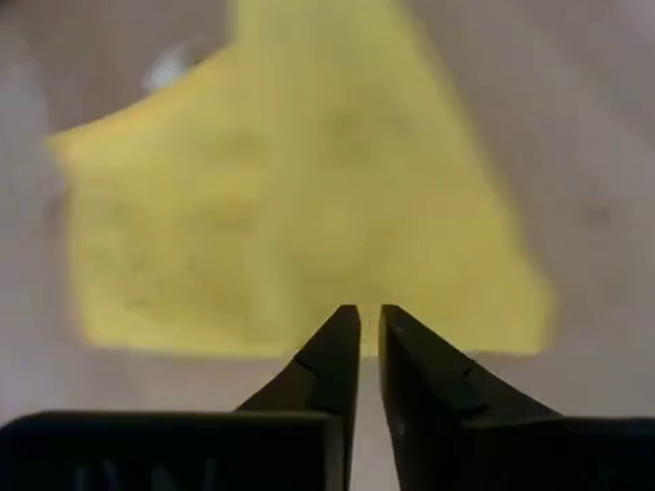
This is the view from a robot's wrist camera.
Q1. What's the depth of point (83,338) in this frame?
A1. 225 mm

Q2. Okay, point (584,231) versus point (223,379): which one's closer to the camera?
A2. point (584,231)

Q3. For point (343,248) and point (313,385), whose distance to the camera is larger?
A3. point (343,248)

